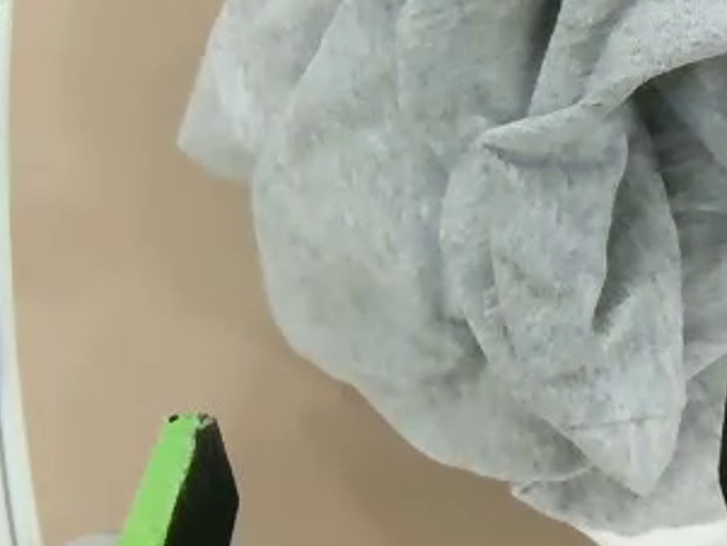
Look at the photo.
which one closer to camera, point (10,520) or point (493,322)? Answer in a sentence.
Between point (10,520) and point (493,322), the one closer to the camera is point (493,322).
i need the depth for point (336,426)
(Unit: cm) Tell me briefly.
Along the camera's viewing axis, point (336,426) is 39.3 centimetres out.
Tell me the distance between the camera and point (269,363). (Unit: cm) Tell me briefly.
The distance between the lens and point (269,363) is 39.9 centimetres.
Which is closer to where the photo was taken from, point (327,513) or point (602,474)? Answer in a sentence.
Comparing point (327,513) with point (602,474), the nearer to the camera is point (602,474).
